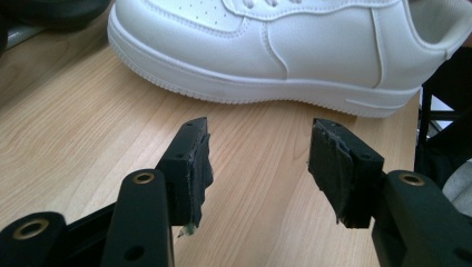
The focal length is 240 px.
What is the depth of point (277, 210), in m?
0.192
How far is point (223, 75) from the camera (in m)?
0.183
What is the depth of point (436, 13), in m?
0.200
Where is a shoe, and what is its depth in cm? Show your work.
Position in the image: (341, 55)
Endpoints: (121, 58), (446, 58)
Size in pixels = 446 - 121 = 325 px
Real size ~ 25.4 cm
Distance = focal length * real size / size in pixels = 240 * 25.4 / 325 = 18.8 cm
